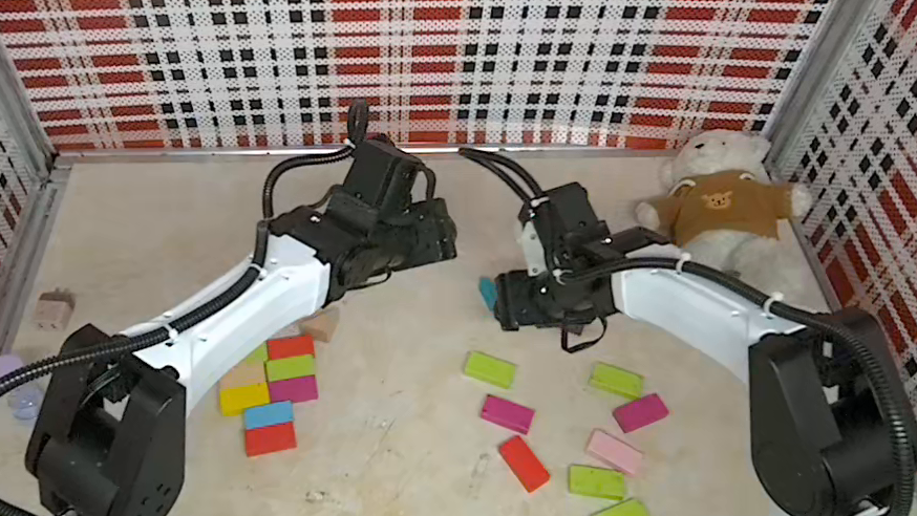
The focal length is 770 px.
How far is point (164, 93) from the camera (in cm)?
120.0
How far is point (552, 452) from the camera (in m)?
0.919
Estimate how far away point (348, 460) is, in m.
0.923
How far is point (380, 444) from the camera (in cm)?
92.7
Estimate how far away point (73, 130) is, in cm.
123.6
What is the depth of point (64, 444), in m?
0.510
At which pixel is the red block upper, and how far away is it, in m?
(303, 347), 1.008 m
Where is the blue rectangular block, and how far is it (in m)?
(258, 415), 0.952 m
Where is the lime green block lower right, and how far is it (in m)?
(598, 481), 0.885 m
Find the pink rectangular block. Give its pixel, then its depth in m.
(611, 450), 0.915 m
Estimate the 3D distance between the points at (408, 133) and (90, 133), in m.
0.521
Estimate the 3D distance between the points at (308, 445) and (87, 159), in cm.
65.1
